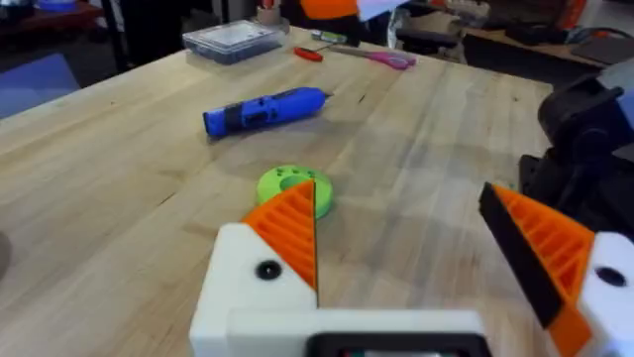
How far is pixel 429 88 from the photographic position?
752mm

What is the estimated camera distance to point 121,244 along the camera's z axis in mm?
359

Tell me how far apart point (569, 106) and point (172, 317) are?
1.376 ft

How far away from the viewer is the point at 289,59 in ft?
2.641

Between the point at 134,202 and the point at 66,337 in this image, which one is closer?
the point at 66,337

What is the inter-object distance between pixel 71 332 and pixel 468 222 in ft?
1.345

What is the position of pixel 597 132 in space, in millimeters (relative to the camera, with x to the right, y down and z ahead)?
(267, -47, 339)

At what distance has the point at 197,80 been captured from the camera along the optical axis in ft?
2.220

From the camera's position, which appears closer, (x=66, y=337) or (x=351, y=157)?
(x=66, y=337)

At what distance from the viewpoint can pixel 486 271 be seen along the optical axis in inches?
14.73

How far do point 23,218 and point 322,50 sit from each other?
2.299 ft

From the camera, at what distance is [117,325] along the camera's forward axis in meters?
0.293

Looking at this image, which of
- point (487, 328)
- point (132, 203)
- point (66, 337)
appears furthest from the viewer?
point (132, 203)

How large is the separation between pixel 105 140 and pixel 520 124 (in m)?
0.685

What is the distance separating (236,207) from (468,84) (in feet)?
2.030

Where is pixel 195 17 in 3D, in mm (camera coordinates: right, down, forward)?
(-865, -1201, 2632)

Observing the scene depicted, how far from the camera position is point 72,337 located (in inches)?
11.10

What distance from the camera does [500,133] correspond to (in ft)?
2.043

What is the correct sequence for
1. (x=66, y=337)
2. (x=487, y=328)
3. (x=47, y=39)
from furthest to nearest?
(x=47, y=39) → (x=487, y=328) → (x=66, y=337)

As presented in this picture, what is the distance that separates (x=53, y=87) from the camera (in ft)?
4.587

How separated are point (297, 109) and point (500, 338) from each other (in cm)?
40.3

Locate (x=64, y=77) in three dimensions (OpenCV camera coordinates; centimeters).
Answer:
(-99.5, -41.5, 143.8)

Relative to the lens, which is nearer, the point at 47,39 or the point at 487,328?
the point at 487,328
